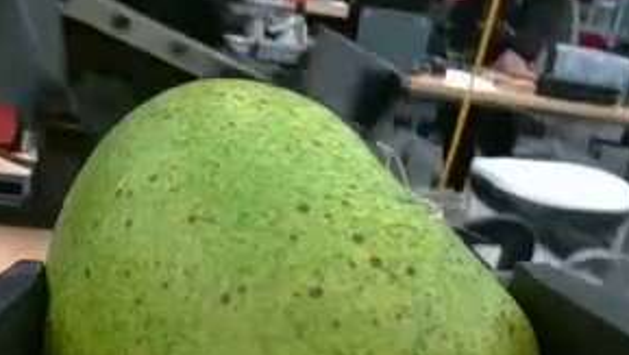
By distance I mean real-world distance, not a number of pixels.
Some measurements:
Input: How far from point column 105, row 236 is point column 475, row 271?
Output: 0.048 m
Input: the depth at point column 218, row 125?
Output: 0.096 m
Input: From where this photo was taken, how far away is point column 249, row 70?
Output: 0.229 m
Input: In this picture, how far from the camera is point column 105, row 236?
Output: 0.089 m
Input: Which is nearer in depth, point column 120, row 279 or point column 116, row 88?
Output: Point column 120, row 279
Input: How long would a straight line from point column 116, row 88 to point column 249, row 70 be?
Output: 0.047 m
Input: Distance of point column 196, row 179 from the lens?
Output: 0.089 m
